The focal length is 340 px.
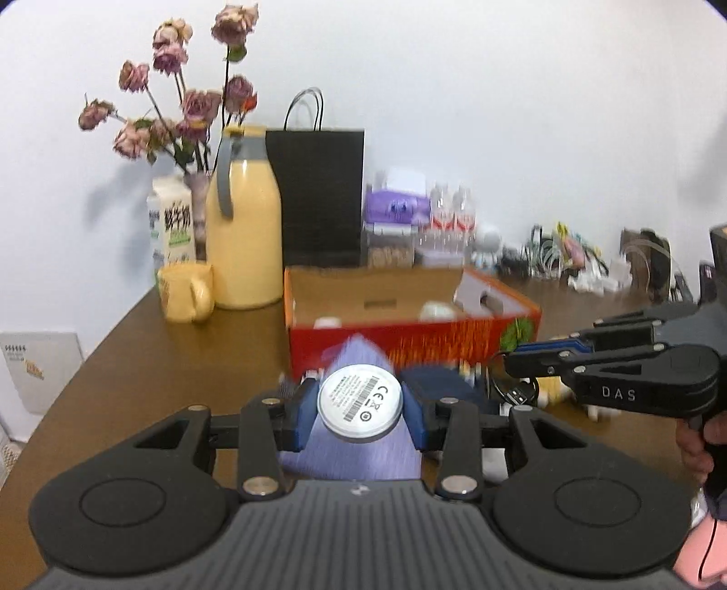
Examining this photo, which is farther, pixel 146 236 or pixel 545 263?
pixel 545 263

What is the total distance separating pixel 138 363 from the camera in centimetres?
37.3

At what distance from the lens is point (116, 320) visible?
2.472 ft

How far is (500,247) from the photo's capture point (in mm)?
894

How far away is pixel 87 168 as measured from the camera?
603 mm

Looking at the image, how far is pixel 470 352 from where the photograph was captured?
40.5 cm

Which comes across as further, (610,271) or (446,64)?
(610,271)

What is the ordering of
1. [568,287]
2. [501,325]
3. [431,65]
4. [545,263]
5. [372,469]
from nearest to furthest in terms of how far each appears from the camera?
1. [372,469]
2. [501,325]
3. [431,65]
4. [568,287]
5. [545,263]

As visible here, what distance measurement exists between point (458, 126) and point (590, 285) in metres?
0.544

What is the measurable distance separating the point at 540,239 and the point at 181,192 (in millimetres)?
937

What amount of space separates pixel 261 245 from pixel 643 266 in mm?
1227

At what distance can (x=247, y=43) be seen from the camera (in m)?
0.597

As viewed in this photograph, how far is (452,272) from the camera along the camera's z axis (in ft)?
2.005

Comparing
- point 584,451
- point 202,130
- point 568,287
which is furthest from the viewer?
point 568,287

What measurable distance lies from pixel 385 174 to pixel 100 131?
74.4 centimetres

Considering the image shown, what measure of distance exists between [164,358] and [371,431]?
1.244ft

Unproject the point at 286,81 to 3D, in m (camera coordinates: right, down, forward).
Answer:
(-0.172, -0.518, 0.656)

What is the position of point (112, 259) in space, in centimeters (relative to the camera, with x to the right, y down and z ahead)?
(-64.0, -11.3, 70.1)

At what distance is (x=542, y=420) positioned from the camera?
8.5 centimetres

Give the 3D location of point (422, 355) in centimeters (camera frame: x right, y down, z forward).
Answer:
(7.2, 6.1, 38.9)

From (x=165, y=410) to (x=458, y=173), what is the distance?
82.9 cm

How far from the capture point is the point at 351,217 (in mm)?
693

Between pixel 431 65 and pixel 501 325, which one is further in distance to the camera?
pixel 431 65
